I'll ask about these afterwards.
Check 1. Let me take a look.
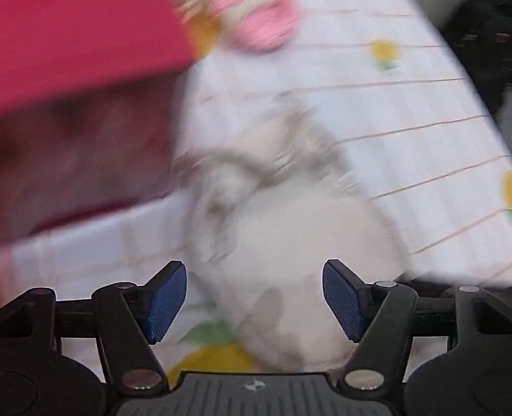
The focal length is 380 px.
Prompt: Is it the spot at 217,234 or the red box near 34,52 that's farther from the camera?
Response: spot at 217,234

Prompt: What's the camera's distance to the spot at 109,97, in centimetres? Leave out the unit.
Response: 12.1

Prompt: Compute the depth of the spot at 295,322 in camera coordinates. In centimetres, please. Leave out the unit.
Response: 20.2

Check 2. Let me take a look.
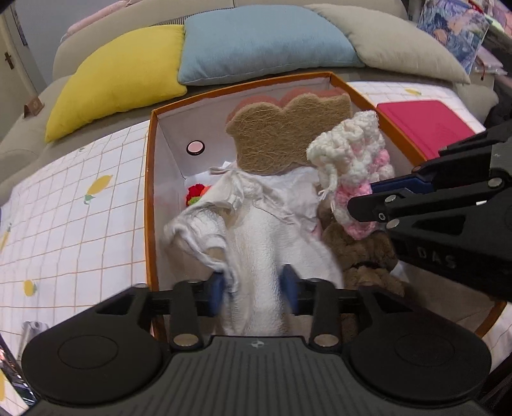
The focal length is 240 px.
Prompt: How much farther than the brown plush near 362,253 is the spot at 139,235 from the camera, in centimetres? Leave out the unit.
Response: 9.5

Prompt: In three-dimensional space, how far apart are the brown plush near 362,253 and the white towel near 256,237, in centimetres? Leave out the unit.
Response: 9.2

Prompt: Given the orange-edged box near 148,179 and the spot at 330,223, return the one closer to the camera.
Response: orange-edged box near 148,179

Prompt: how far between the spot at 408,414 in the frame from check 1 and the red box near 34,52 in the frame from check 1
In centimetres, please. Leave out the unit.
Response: 12.7

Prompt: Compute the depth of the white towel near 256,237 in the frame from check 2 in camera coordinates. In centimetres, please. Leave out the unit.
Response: 15.7

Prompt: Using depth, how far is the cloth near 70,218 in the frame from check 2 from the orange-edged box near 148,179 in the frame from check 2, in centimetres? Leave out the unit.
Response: 27.0

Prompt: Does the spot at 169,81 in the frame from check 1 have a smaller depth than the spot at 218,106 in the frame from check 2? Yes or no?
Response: Yes

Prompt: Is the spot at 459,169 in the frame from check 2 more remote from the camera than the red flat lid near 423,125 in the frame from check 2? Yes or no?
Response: No

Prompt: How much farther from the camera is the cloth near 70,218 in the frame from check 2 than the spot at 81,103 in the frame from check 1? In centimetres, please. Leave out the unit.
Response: 18.8

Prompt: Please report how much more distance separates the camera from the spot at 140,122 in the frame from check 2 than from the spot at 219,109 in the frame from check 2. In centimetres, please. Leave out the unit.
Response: 19.8

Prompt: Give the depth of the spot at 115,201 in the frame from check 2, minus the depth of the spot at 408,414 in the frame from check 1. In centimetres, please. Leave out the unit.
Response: 26.1

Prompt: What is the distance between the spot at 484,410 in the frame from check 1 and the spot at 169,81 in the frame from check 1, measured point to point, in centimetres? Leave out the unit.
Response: 13.2

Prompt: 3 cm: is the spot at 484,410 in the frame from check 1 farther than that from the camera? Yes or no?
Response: Yes

